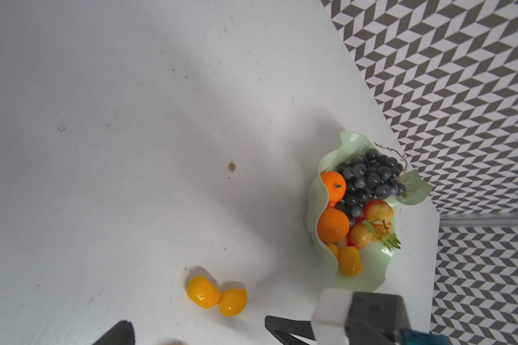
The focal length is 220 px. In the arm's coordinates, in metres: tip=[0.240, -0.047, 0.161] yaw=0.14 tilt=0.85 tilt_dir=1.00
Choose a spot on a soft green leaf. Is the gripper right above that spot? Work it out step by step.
Soft green leaf: at (418, 188)
Spot straight below the gripper: (139, 274)
Offset right in the picture ~ 0.377 m
Offset up in the picture ~ 0.099 m
Picture right, in the arm's axes = (cos(yaw), sin(yaw)) = (cos(0.14), sin(0.14)) = (0.990, 0.140)
Picture up, in the arm's axes = (-sin(yaw), cos(yaw)) = (-0.140, 0.990)
Move = offset right * picture right + offset up * picture up = 0.377 * (0.990, 0.140) + 0.099 * (-0.140, 0.990) = (0.359, 0.151) m
New position = tip + move = (0.240, -0.047) + (0.359, 0.151) = (0.599, 0.104) m
Distance to move = sqrt(0.359**2 + 0.151**2) = 0.389 m
Lined up (within 0.02 m)? 0.389 >= 0.02, so no
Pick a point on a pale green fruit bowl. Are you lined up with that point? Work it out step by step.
Pale green fruit bowl: at (376, 256)
Spot straight below the gripper: (139, 274)
Offset right in the picture ~ 0.362 m
Offset up in the picture ~ -0.001 m
Picture right, in the arm's axes = (cos(yaw), sin(yaw)) = (cos(0.14), sin(0.14)) = (0.990, 0.140)
Picture up, in the arm's axes = (-sin(yaw), cos(yaw)) = (-0.140, 0.990)
Move = offset right * picture right + offset up * picture up = 0.362 * (0.990, 0.140) + (-0.001) * (-0.140, 0.990) = (0.359, 0.050) m
New position = tip + move = (0.240, -0.047) + (0.359, 0.050) = (0.599, 0.003) m
Distance to move = sqrt(0.359**2 + 0.050**2) = 0.362 m
Lined up (within 0.02 m)? 0.362 >= 0.02, so no
